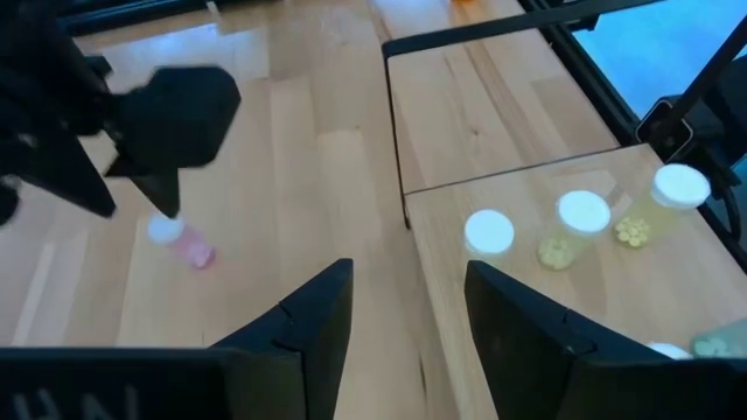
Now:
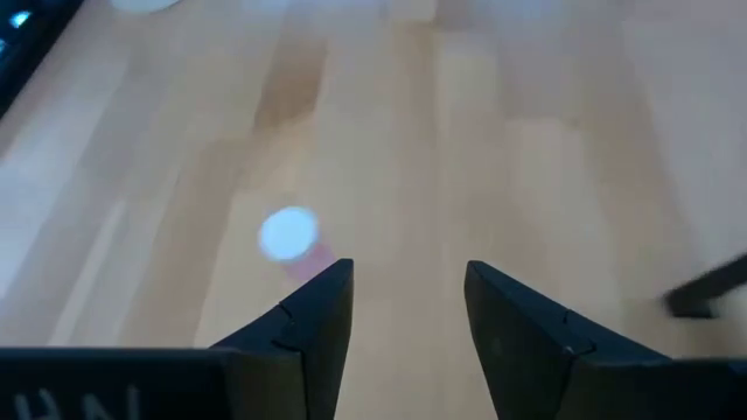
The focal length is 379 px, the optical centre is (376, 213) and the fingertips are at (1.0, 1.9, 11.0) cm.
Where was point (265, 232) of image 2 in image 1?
[153, 224]
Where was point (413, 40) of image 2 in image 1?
[257, 91]
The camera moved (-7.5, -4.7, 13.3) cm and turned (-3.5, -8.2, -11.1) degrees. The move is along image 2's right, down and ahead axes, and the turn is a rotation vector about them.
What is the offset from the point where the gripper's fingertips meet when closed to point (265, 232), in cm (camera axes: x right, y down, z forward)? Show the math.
In image 1: (153, 224)
Lens distortion: small
Without the rotation = (153, 224) rotated by (3.5, 8.2, 11.1) degrees = (224, 166)
Shift in y = 166 − 232 = -66 px
Pixels from centre = 166 − 213 = -47 px
Depth = (focal length × move down − pixels from centre × move ahead) ÷ shift = (379 × (-4.7) − (-47) × 13.3) ÷ (-66) = (-1781.3 − (-625.1)) ÷ (-66) = -1156.2 ÷ (-66) = 17.5 cm
Right of the camera = (x − centre x) × depth ÷ focal length = (265 − 376) × 17.5 ÷ 379 = -5.1 cm
Down from the camera = (y − centre y) × depth ÷ focal length = (232 − 213) × 17.5 ÷ 379 = 0.9 cm
From the fingertips = (right, down, depth) − fingertips = (-5.1, 0.9, 17.5) − (1.0, 1.9, 11.0) = (-6.1, -1.0, 6.5) cm
Between the fingers? no
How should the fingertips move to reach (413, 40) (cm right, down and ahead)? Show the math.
In image 1: (257, 91)
Lens distortion: small
Without the rotation = (257, 91) rotated by (3.5, 8.2, 11.1) degrees = (339, 54)
Shift in x = 339 − 413 = -74 px
Pixels from centre = 339 − 376 = -37 px
Depth = (focal length × move right − pixels from centre × move ahead) ÷ shift = (379 × (-7.5) − (-37) × 13.3) ÷ (-74) = (-2842.5 − (-492.1)) ÷ (-74) = -2350.4 ÷ (-74) = 31.8 cm
Right of the camera = (x − centre x) × depth ÷ focal length = (413 − 376) × 31.8 ÷ 379 = 3.1 cm
Down from the camera = (y − centre y) × depth ÷ focal length = (40 − 213) × 31.8 ÷ 379 = -14.5 cm
From the fingertips = (right, down, depth) − fingertips = (3.1, -14.5, 31.8) − (1.0, 1.9, 11.0) = (2.1, -16.4, 20.8) cm
Between the fingers? no
